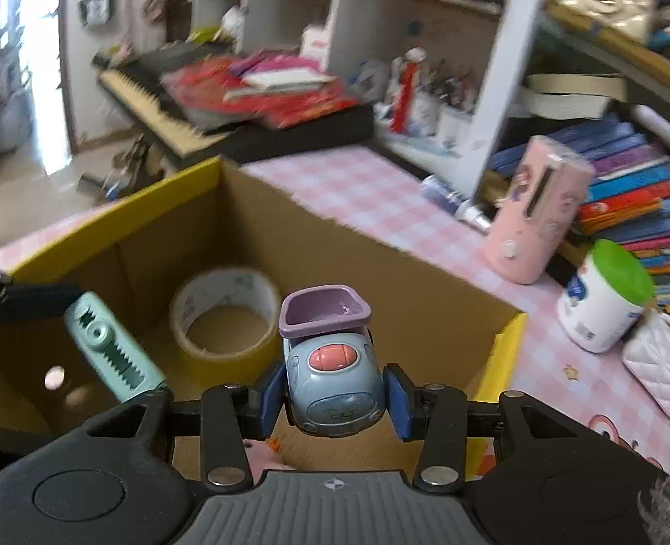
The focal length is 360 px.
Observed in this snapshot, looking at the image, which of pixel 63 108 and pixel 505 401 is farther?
pixel 63 108

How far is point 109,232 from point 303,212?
12.8 centimetres

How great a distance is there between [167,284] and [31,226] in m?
1.875

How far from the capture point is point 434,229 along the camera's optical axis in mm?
452

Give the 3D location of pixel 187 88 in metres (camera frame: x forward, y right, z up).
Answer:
(0.579, -0.276, 0.348)

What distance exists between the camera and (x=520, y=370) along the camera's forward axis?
0.999 ft

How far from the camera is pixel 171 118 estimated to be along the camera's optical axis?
57.6cm

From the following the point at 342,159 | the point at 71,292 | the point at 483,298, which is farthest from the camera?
the point at 342,159

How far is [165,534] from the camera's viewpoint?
0.038m

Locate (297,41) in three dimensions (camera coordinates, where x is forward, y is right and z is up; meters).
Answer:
(0.974, -0.117, 0.728)

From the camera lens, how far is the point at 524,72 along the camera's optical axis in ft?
1.293

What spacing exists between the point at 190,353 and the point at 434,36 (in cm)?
85.3

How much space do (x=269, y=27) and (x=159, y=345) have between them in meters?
1.021

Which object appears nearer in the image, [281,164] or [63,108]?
[281,164]

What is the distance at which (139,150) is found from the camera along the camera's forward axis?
1179 millimetres

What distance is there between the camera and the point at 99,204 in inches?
52.28

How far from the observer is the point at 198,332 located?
10.82 inches

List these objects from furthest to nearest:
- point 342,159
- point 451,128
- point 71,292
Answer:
point 451,128 → point 342,159 → point 71,292

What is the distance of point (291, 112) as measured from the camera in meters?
0.529

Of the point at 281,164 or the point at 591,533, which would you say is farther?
the point at 281,164

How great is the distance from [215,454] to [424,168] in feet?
1.993

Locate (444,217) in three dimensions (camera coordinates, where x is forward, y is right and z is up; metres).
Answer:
(0.480, 0.150, 0.076)

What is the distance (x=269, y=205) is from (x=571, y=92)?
42.3cm
